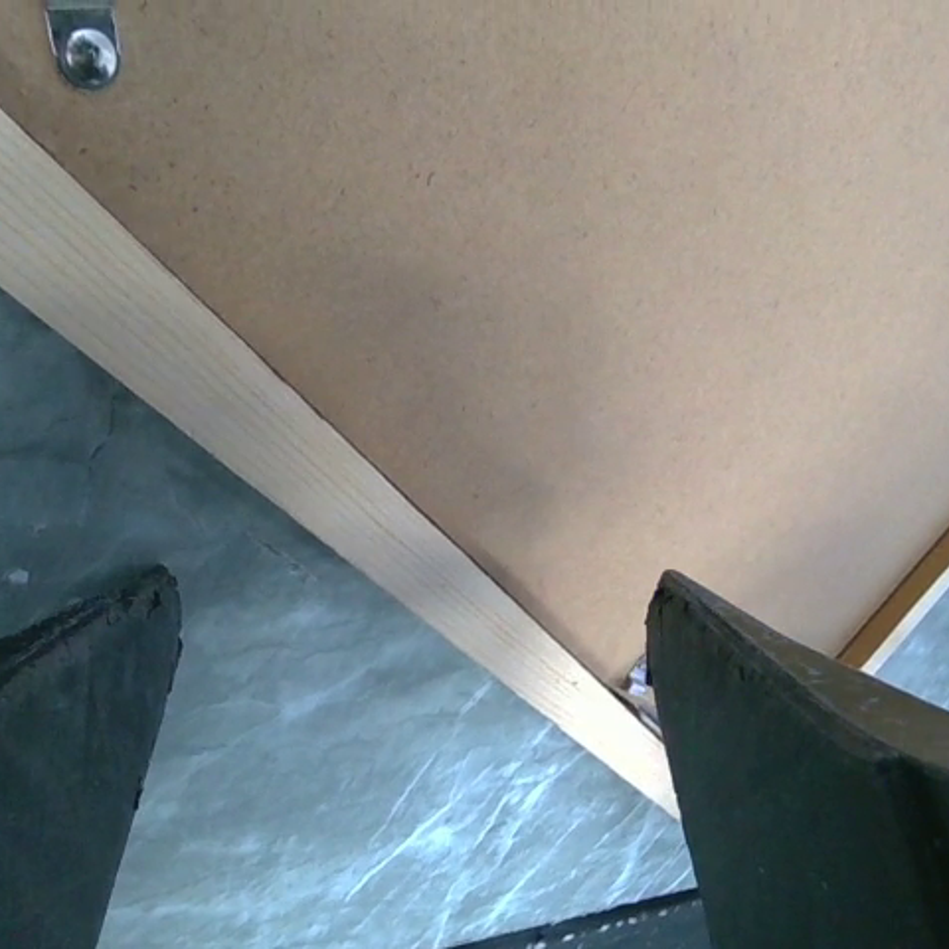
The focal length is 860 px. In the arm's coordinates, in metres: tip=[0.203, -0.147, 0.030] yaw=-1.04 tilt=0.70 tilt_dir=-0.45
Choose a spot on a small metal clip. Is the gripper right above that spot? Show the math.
Small metal clip: pixel (76, 50)
Spot straight below the gripper: (392, 565)
Gap right in the image ≈ -0.036 m
Gap up in the image ≈ 0.083 m
Image right, in the arm's axes = (cos(yaw), sin(yaw)) = (cos(-1.04), sin(-1.04)) = (0.506, -0.862)
Image up, in the arm's axes = (-sin(yaw), cos(yaw)) = (0.862, 0.506)
Move = gap right * image right + gap up * image up = -0.036 * (0.506, -0.862) + 0.083 * (0.862, 0.506) = (0.053, 0.073) m
Target = tip + move = (0.203, -0.147) + (0.053, 0.073) = (0.256, -0.074) m
Length of the move = sqrt(0.053^2 + 0.073^2) = 0.090 m
Lined up (within 0.02 m)? 0.090 >= 0.02, so no
